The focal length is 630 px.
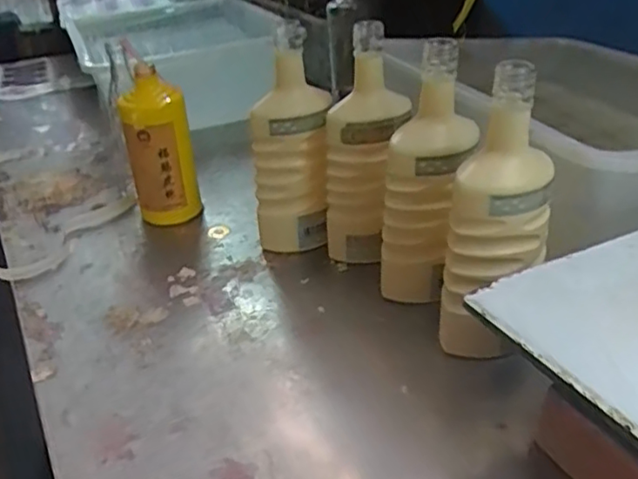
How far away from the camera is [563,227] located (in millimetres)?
553

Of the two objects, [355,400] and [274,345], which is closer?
[355,400]

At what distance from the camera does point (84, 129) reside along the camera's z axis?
982 mm

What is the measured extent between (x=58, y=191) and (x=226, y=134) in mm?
254

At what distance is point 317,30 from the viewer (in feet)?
3.565

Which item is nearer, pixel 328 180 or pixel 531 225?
pixel 531 225

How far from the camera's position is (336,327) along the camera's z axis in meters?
0.616

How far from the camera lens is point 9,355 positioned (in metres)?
1.317

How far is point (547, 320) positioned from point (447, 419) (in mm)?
148

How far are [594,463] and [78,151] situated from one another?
29.89 inches

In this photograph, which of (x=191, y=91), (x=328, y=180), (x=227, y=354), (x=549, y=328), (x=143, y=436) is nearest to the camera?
(x=549, y=328)

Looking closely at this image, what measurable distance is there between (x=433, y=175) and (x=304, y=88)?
0.180m

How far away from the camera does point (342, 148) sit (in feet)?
2.155

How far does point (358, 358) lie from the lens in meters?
0.579

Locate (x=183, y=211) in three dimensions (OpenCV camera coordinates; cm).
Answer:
(-17.2, -3.6, 79.8)

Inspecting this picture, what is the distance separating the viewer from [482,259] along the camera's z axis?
0.528 m

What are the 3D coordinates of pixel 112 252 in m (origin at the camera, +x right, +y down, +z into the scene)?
(-0.237, 0.016, 0.726)

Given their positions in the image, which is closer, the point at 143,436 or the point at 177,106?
the point at 143,436

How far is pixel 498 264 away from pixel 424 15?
2.262 feet

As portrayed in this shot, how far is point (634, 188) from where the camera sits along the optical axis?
546 mm

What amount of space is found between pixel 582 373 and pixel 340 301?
0.304m

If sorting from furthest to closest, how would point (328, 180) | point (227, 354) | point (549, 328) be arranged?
point (328, 180), point (227, 354), point (549, 328)

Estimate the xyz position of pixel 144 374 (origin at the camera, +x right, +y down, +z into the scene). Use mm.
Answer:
(-157, 122, 569)
